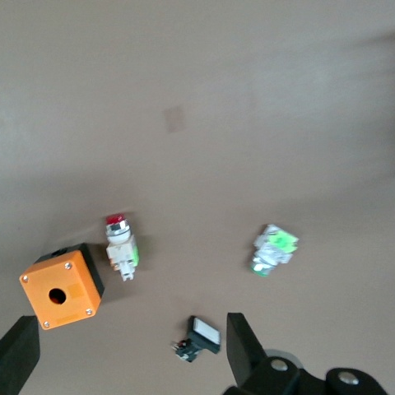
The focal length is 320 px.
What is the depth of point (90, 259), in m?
0.43
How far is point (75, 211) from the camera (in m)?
0.43
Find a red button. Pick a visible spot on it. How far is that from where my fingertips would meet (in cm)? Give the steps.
Where the fingertips would meet: pixel (134, 321), depth ≈ 16.4 cm
Red button: pixel (120, 246), depth ≈ 40.0 cm
Forward = object depth - fingertip depth = 40.0 - 16.4 = 23.6 cm
Right of the fingertips ≈ -3.3 cm
Down from the fingertips ≈ -0.5 cm
Distance = sqrt(forward^2 + right^2 + down^2) = sqrt(23.6^2 + (-3.3)^2 + (-0.5)^2) = 23.8 cm
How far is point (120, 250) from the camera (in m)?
0.40
